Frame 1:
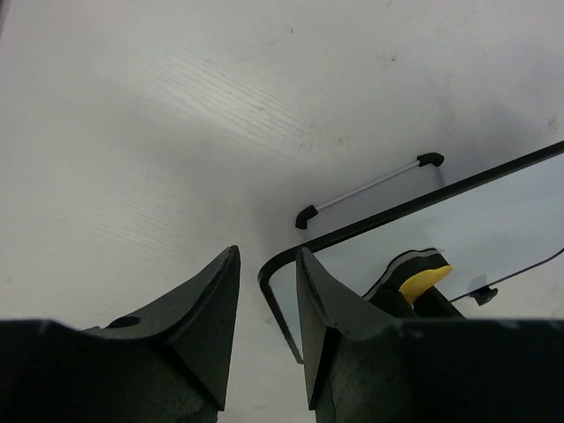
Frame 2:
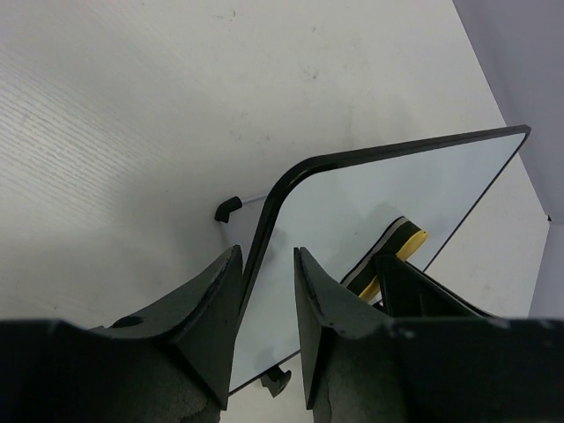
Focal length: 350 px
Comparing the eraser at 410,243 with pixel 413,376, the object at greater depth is the eraser at 410,243.
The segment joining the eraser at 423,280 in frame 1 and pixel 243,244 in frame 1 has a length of 162 millimeters.
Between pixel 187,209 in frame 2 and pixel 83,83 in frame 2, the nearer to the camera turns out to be pixel 83,83 in frame 2.
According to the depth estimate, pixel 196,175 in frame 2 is 265 millimeters from the camera.
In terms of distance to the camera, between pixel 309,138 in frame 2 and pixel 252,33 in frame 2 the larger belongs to pixel 309,138 in frame 2.
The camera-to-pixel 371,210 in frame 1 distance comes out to 341 millimeters.
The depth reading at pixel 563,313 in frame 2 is 794 millimeters.
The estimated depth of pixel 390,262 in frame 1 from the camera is 228 millimeters.
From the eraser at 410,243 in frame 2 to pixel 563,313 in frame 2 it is 825 millimeters.
